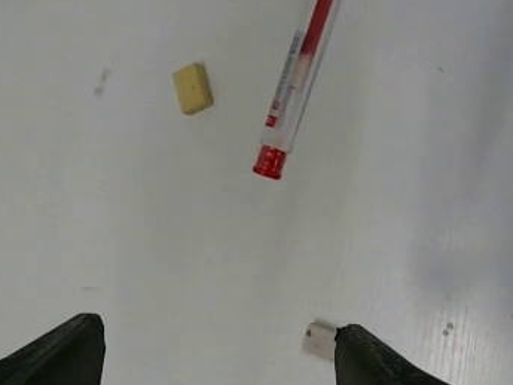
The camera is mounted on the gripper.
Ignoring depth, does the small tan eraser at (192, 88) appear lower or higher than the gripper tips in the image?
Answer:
higher
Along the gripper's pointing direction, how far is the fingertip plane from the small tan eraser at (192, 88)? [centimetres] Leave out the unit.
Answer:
30.2
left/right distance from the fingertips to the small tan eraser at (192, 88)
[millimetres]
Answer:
32 left
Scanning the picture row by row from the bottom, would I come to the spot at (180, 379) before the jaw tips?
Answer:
yes
